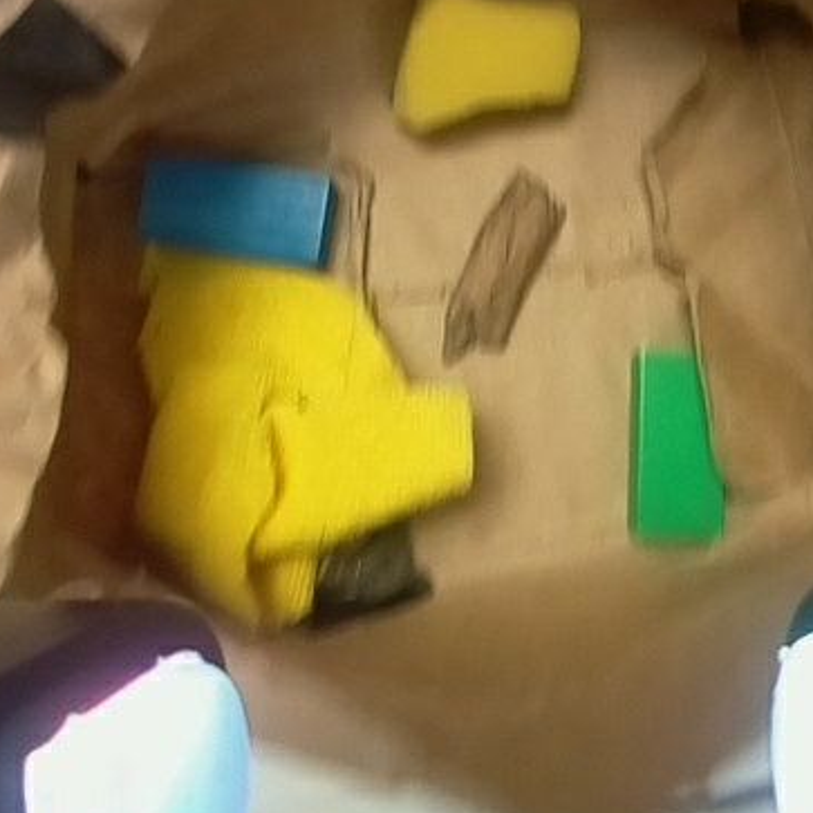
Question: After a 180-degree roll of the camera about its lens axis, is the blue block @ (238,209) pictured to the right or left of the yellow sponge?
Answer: right

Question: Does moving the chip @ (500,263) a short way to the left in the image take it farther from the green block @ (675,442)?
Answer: yes

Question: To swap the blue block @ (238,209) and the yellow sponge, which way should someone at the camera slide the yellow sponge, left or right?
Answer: left

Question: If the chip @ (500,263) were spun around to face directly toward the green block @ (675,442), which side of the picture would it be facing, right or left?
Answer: right

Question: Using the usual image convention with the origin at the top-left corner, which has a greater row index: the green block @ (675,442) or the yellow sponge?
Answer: the green block

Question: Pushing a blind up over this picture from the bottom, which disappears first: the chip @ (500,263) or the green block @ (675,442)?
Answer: the green block

